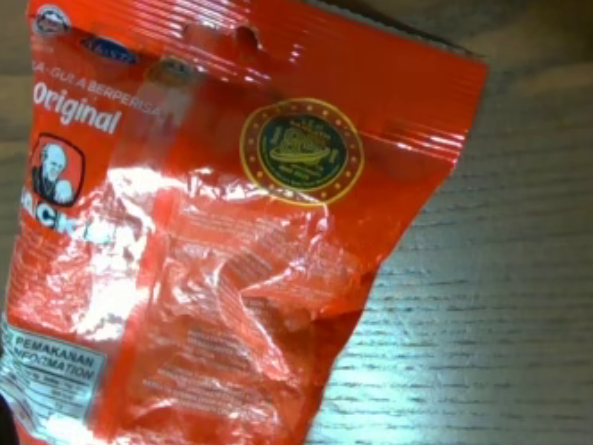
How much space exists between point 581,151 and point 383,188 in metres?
0.05

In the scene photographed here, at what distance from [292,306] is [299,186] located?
0.105 ft

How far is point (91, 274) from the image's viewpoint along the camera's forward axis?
146 millimetres

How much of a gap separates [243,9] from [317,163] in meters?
0.04

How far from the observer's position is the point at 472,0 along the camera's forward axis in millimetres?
138

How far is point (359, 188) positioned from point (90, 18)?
0.08 meters

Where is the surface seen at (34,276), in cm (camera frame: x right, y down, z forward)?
(-6.8, 1.4, 15.0)

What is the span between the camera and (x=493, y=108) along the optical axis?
14.4cm

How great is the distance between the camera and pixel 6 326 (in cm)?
15.8

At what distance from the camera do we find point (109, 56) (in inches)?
5.40

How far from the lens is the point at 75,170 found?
138 millimetres

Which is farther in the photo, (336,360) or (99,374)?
(336,360)

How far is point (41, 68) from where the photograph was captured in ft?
0.45

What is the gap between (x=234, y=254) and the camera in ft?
0.46

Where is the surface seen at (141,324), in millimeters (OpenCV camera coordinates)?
(-40, 26, 150)

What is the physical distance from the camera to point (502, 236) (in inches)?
6.01

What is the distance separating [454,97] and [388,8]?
0.093 feet

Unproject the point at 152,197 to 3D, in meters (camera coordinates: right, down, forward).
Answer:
(-0.034, -0.006, 0.137)

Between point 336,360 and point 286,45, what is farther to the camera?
point 336,360

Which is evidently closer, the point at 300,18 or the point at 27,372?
the point at 300,18
